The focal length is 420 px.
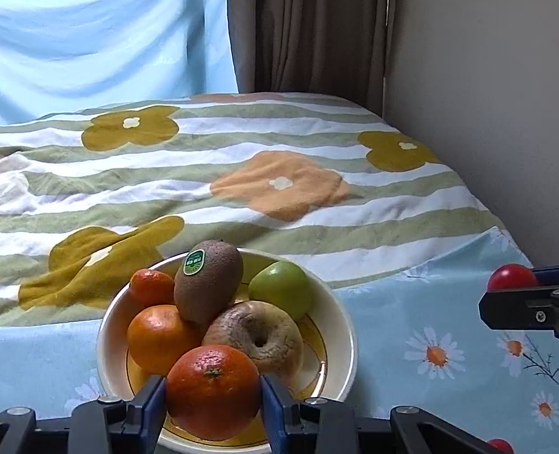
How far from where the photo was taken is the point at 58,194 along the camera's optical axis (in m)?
0.812

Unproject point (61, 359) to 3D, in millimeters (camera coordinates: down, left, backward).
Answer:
(108, 181, -300)

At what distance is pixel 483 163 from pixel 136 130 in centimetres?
93.8

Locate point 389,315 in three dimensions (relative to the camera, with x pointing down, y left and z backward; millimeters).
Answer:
(80, -105, -377)

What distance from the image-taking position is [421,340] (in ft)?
1.172

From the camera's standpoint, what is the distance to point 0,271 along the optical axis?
2.032ft

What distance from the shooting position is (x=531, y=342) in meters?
0.365

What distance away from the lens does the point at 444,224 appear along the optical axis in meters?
0.779

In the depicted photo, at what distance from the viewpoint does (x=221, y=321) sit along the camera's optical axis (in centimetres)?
26.7

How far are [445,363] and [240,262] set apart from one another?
0.205 metres

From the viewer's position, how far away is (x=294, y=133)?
1.089 m

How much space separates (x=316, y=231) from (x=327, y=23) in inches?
37.21

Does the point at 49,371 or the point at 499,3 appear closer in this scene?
the point at 49,371

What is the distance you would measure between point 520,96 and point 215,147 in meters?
0.783

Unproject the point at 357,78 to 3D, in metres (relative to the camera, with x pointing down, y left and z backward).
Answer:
(-0.558, -0.301, -1.475)

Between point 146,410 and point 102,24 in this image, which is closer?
point 146,410

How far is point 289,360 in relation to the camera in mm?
261

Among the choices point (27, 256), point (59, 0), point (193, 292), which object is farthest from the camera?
point (59, 0)

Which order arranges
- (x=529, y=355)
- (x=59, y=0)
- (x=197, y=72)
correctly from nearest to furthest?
1. (x=529, y=355)
2. (x=59, y=0)
3. (x=197, y=72)

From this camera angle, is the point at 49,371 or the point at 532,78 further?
the point at 532,78

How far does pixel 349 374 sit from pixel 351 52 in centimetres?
138.5

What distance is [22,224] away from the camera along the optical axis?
2.390ft

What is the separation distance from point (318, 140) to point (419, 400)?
84.9 centimetres
